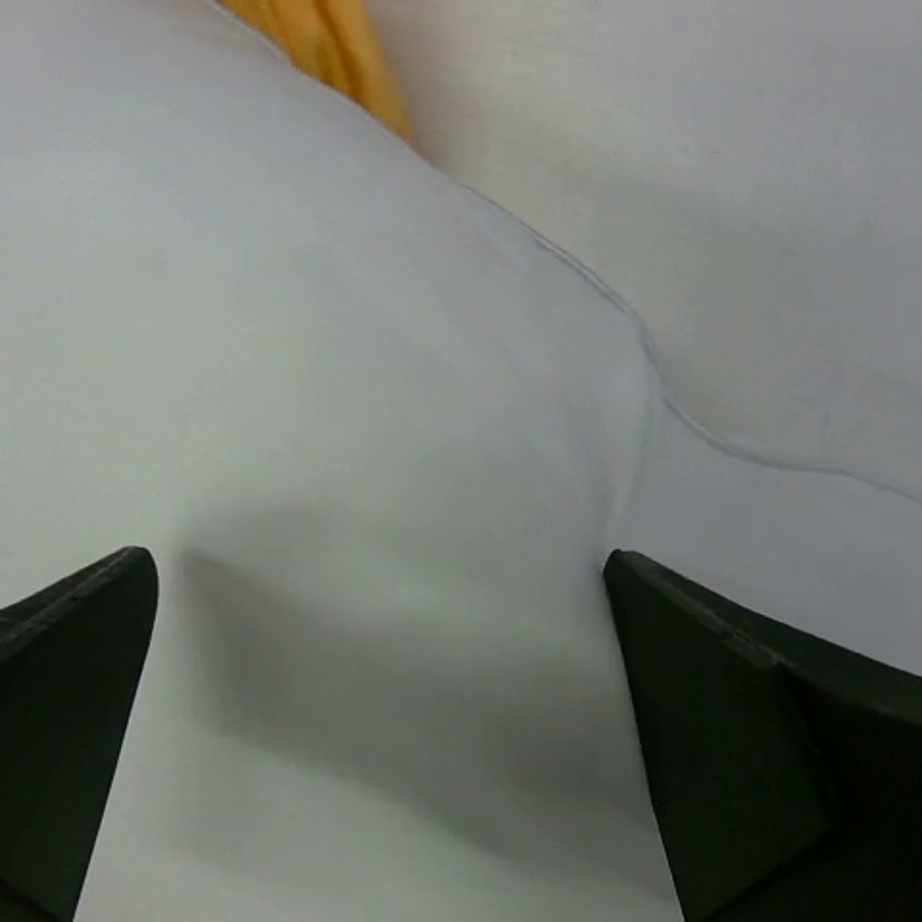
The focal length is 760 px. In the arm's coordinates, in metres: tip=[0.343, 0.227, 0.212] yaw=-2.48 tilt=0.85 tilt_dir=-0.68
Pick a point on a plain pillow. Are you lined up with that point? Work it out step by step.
Plain pillow: at (392, 594)
Spot straight below the gripper: (357, 564)
Error right in the picture ≈ 0.008 m
Error up in the picture ≈ -0.006 m
Picture right, in the arm's axes = (cos(yaw), sin(yaw)) = (cos(-2.48), sin(-2.48)) = (-0.789, -0.614)
Picture up, in the arm's axes = (-sin(yaw), cos(yaw)) = (0.614, -0.789)
Move = error right * picture right + error up * picture up = 0.008 * (-0.789, -0.614) + (-0.006) * (0.614, -0.789) = (-0.010, 0.000) m
Target = tip + move = (0.343, 0.227) + (-0.010, 0.000) = (0.333, 0.227) m
Length of the move = sqrt((-0.010)^2 + 0.000^2) = 0.010 m
Lined up (within 0.02 m)? 0.010 < 0.02, so yes
